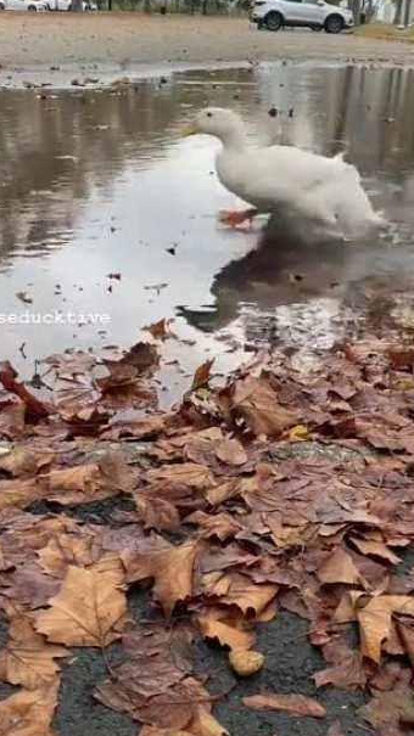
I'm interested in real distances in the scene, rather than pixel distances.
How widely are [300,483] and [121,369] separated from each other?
1382 mm

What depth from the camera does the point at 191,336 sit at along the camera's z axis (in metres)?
4.07

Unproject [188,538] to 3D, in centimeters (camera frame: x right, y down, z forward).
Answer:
(-5, 44, 215)

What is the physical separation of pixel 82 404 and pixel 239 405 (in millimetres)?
693

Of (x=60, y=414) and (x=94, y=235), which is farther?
(x=94, y=235)

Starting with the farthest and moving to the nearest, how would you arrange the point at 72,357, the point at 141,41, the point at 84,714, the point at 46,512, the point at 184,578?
the point at 141,41
the point at 72,357
the point at 46,512
the point at 184,578
the point at 84,714

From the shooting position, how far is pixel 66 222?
18.3ft

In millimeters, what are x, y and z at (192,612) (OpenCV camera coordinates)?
(-32, 559, 1886)

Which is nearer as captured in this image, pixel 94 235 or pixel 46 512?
pixel 46 512

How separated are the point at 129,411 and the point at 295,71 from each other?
16.4 m

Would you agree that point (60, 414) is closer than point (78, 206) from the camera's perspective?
Yes

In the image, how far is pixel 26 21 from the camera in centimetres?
2991

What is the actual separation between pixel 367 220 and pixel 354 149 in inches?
133

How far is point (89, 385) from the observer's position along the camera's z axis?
11.6 feet

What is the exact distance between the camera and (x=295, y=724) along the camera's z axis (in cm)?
161

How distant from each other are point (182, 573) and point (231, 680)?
1.04 ft

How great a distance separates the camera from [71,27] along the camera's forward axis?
27.7 meters

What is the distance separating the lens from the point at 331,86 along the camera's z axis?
14.9m

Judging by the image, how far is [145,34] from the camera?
26.4m

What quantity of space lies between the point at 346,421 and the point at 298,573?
1.00m

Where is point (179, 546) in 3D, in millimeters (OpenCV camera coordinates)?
(-68, 446, 2059)

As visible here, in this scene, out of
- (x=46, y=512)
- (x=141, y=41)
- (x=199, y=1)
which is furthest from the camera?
(x=199, y=1)

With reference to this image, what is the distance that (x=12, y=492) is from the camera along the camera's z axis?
2.36m
